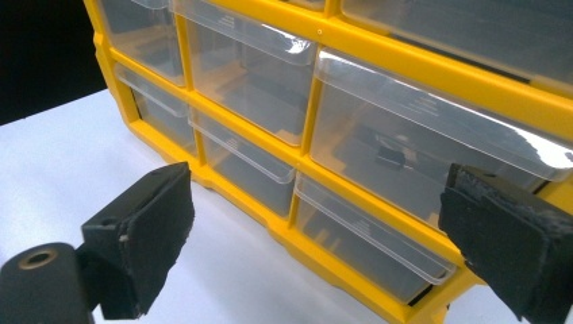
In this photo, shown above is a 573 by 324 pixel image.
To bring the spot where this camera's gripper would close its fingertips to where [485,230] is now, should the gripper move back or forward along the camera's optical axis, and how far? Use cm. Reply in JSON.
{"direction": "back", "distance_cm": 3.6}

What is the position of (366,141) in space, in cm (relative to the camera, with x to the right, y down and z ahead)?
(4.7, -1.2, 17.1)

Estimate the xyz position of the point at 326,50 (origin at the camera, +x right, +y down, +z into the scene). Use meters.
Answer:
(0.021, -0.057, 0.151)

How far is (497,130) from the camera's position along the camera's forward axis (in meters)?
0.119

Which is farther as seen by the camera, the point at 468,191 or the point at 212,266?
the point at 212,266

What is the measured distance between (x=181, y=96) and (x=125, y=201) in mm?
209

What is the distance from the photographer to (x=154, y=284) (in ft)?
0.236

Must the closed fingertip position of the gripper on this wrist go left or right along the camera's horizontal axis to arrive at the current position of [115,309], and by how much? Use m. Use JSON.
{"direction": "left", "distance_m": 0.047}

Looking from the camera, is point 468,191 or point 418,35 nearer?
point 468,191

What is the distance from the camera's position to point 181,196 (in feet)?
0.279

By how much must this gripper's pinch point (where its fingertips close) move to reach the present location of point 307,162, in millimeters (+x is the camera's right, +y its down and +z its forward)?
(6, -6, 96)

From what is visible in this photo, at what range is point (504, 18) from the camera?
4.24 inches

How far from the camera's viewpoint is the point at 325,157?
19.8 centimetres

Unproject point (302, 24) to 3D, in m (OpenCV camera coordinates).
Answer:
(0.008, -0.071, 0.152)

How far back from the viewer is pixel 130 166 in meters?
0.343

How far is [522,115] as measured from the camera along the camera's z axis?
11.2 cm

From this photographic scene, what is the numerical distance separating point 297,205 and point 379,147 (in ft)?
0.343

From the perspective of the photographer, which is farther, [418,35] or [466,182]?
[418,35]

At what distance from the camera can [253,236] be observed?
11.56 inches

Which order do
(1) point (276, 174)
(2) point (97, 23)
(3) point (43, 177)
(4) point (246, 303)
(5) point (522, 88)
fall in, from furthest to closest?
(3) point (43, 177) > (2) point (97, 23) > (4) point (246, 303) > (1) point (276, 174) > (5) point (522, 88)

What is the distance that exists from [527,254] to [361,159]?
11.9cm

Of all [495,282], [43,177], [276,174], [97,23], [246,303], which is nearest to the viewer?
[495,282]

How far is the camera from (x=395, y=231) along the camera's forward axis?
0.188m

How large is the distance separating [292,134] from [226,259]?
14.4cm

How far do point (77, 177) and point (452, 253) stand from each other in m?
0.367

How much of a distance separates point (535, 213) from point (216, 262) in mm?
253

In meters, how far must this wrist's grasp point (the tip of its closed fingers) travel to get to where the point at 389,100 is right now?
0.060
